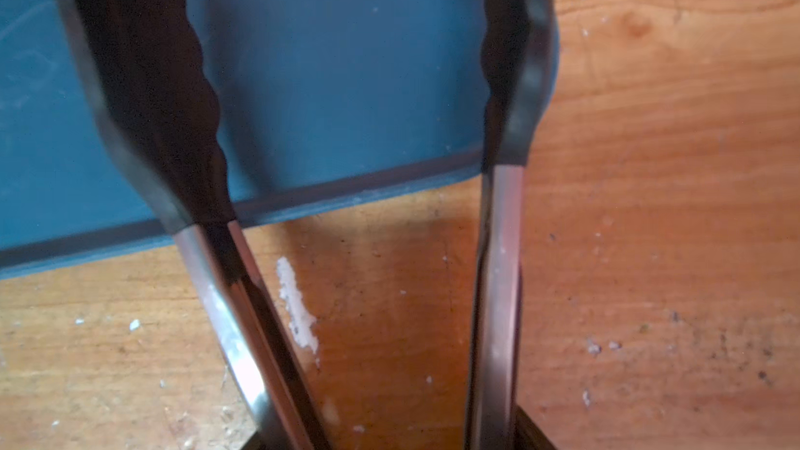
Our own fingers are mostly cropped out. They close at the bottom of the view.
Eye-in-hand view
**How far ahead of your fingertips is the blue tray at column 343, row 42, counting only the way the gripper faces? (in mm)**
Approx. 53mm.

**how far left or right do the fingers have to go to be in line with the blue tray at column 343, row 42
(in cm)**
Left: 1.8cm.

